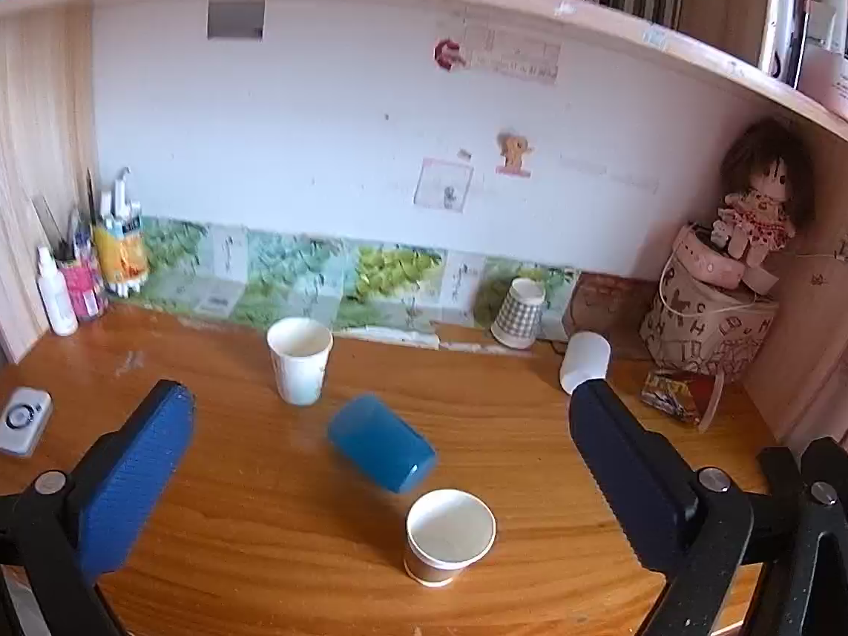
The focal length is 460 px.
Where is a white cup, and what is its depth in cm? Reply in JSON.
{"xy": [299, 341], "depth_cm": 51.4}
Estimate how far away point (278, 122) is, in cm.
59.5
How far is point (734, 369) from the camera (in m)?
0.57
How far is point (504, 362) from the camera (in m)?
0.62
